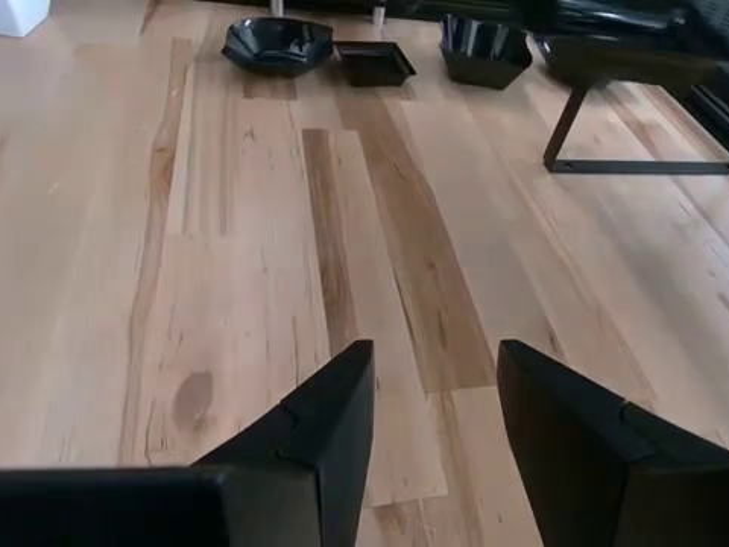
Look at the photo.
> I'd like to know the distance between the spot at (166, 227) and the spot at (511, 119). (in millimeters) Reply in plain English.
The straight-line distance between the spot at (166, 227) and the spot at (511, 119) is 303 millimeters.
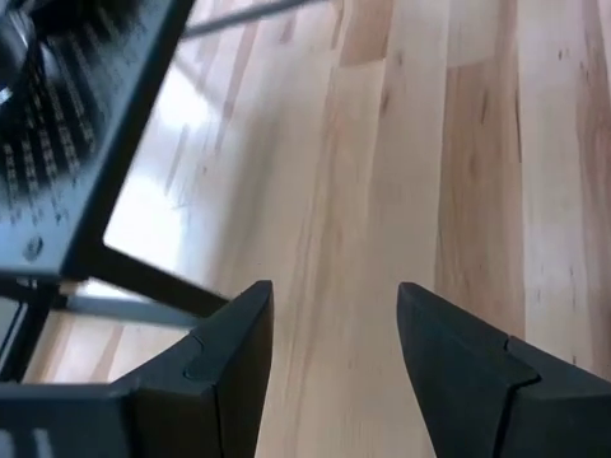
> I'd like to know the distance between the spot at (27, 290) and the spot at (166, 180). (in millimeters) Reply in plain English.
The straight-line distance between the spot at (27, 290) and the spot at (166, 180) is 143 millimeters.
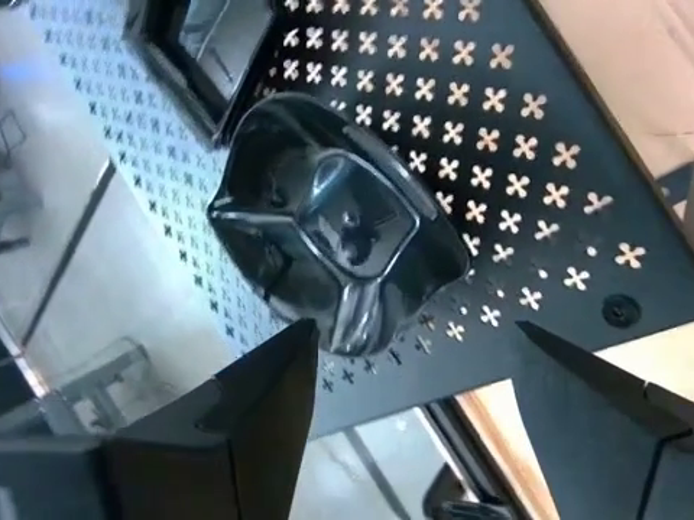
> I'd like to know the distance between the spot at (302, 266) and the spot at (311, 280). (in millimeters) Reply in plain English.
The straight-line distance between the spot at (302, 266) and the spot at (311, 280) is 6 millimeters.
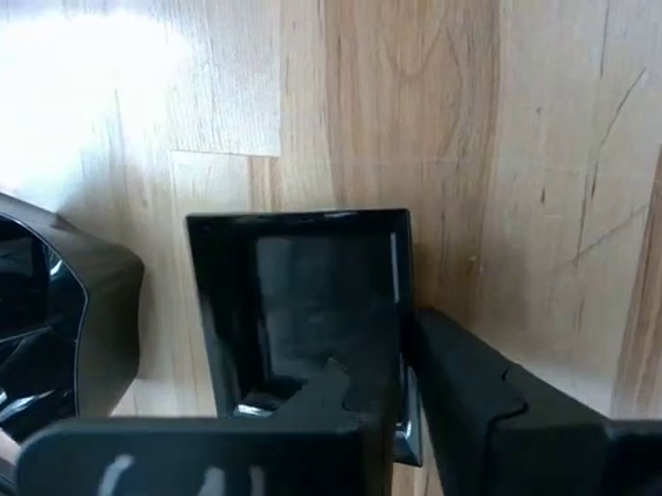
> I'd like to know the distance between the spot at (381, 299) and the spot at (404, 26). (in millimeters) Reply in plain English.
The straight-line distance between the spot at (381, 299) and the spot at (404, 26) is 65 millimeters.
